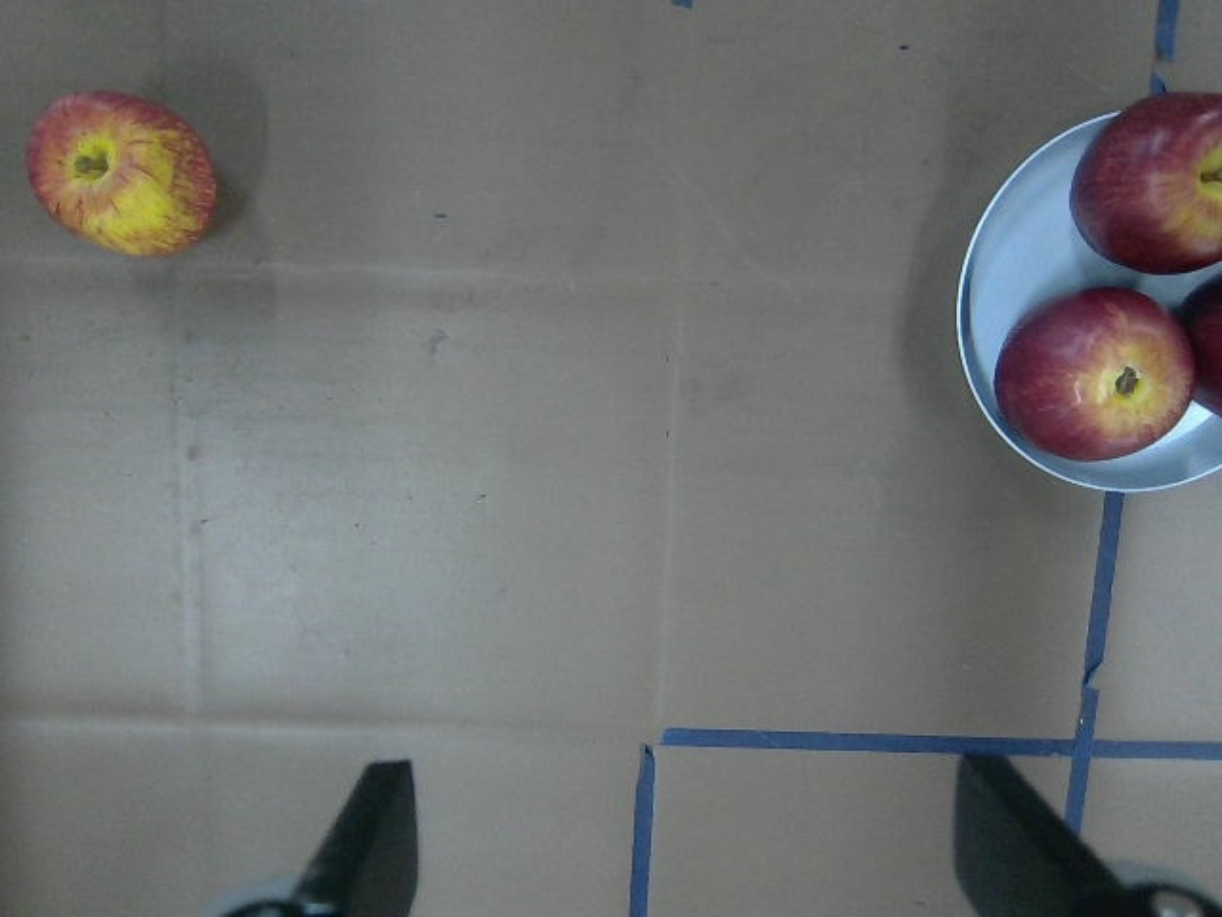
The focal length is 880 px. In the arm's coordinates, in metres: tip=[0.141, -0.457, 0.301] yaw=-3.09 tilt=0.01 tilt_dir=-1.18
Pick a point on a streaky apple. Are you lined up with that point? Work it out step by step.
Streaky apple: at (1093, 381)
Spot straight below the gripper: (642, 520)
Offset right in the picture ≈ 0.196 m
Offset up in the picture ≈ 0.070 m
Picture right, in the arm's axes = (cos(yaw), sin(yaw)) = (cos(-3.09), sin(-3.09)) = (-0.999, -0.052)
Picture up, in the arm's axes = (-sin(yaw), cos(yaw)) = (0.052, -0.999)
Move = offset right × picture right + offset up × picture up = 0.196 × (-0.999, -0.052) + 0.070 × (0.052, -0.999) = (-0.192, -0.080) m
New position = tip + move = (0.141, -0.457) + (-0.192, -0.080) = (-0.051, -0.537) m
Distance to move = √((-0.192)² + (-0.080)²) = 0.208 m
Lined up (within 0.02 m)? 0.208 ≥ 0.02, so no
